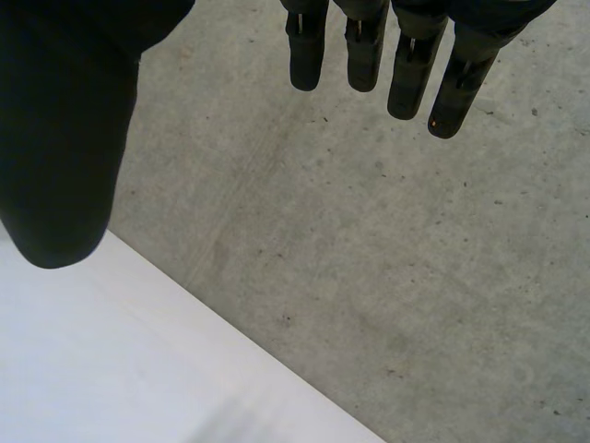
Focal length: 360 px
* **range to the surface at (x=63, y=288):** 517 millimetres
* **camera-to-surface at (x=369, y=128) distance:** 642 millimetres
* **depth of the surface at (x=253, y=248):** 698 millimetres
